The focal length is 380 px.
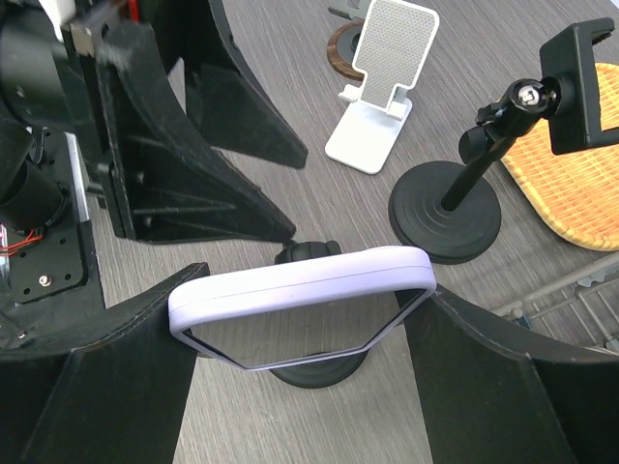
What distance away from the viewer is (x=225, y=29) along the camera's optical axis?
0.19 m

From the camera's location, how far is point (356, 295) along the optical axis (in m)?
0.10

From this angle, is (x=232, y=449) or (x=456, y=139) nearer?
(x=232, y=449)

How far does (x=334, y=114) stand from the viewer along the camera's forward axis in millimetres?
439

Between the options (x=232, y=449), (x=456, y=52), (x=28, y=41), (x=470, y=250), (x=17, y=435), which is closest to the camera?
(x=17, y=435)

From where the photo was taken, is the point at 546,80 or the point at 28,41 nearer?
the point at 28,41

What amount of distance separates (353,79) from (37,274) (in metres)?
0.40

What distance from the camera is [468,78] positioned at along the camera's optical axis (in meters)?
0.45

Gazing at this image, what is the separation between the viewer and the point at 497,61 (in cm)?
46.1

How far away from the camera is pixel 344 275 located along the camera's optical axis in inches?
3.91

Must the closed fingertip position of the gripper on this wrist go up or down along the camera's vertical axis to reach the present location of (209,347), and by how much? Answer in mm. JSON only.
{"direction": "down", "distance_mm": 20}

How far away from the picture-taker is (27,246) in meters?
0.38

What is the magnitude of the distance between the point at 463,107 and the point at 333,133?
15.6cm

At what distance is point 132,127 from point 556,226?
0.37 m

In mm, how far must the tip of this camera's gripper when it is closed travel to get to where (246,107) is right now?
115

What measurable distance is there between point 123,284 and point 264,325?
1.030 ft

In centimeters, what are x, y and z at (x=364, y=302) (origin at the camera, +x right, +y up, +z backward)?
(1.5, -2.0, -10.6)

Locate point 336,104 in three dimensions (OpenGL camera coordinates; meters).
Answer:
(0.029, 0.149, -0.444)

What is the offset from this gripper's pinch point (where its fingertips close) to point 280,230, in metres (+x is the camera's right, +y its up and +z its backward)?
(-0.013, 0.019, -0.044)

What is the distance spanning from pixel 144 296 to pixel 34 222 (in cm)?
34.6

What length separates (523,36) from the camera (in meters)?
0.47

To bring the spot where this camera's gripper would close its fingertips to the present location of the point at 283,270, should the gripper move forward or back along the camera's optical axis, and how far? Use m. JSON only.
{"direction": "back", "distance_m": 0.049}

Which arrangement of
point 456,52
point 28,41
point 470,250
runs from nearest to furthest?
point 28,41
point 470,250
point 456,52

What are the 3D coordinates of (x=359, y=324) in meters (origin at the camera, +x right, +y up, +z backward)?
(0.016, -0.032, -0.129)

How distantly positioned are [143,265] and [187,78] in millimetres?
231

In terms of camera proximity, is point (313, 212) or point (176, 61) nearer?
point (176, 61)

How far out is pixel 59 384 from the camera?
6.1 centimetres
